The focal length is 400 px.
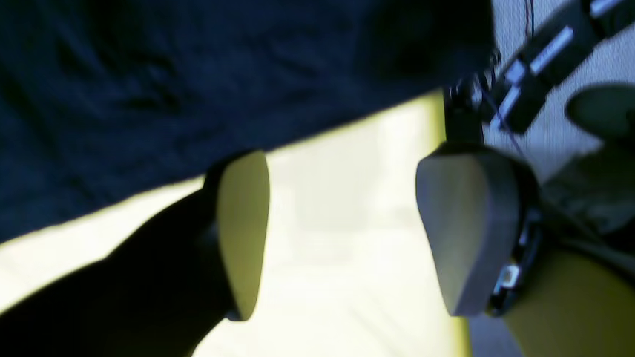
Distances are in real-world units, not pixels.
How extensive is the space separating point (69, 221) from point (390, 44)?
0.171 metres

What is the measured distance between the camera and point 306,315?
0.733 feet

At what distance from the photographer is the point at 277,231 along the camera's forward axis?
0.639 feet

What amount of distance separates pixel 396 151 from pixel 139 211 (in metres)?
0.124

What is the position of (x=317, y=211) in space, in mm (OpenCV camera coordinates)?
(1, 16, 186)

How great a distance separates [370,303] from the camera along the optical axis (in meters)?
0.214

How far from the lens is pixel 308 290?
0.214 meters

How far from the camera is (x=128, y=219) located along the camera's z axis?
0.202 metres

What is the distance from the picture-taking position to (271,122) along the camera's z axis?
0.547 feet

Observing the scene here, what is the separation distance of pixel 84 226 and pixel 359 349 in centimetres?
16.0

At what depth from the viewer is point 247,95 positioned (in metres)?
0.164

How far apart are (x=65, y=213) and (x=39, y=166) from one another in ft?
0.081

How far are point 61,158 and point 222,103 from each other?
0.079 m

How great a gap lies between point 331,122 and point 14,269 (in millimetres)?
190

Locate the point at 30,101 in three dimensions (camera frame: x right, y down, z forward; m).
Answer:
(-0.116, -0.031, 0.179)

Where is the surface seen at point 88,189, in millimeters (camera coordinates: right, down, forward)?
(-102, 5, 194)

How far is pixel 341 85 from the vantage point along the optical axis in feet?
0.513

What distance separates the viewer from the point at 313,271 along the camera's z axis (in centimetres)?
20.6
